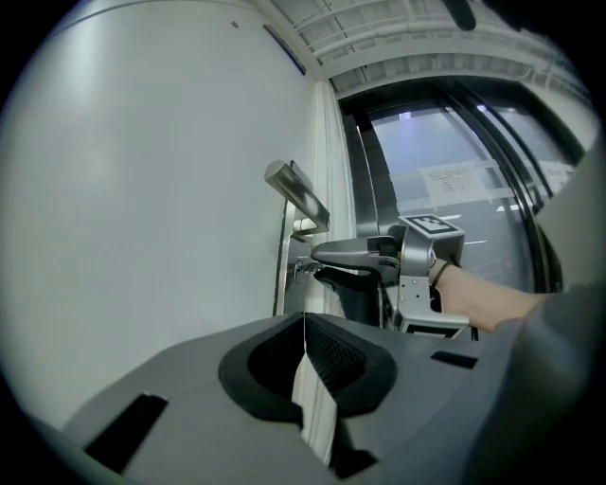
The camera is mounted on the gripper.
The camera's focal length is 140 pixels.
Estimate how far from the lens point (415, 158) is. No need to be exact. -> ~24 inches
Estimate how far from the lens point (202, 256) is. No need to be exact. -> ~4 inches
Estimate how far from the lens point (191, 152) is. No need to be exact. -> ~4 inches
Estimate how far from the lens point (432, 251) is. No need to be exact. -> ~4 inches
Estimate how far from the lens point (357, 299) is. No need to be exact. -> ~6 inches
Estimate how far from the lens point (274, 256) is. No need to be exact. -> ~8 inches
